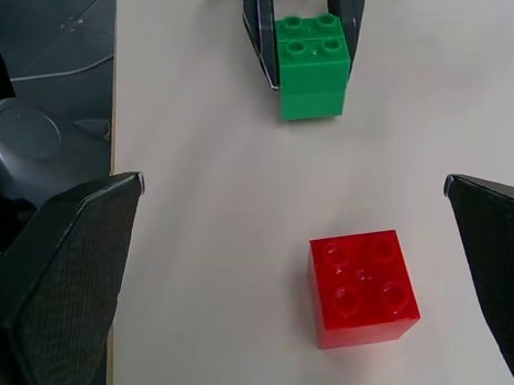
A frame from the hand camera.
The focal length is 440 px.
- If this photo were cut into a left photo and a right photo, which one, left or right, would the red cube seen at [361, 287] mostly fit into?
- right
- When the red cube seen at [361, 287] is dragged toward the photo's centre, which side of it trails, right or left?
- right
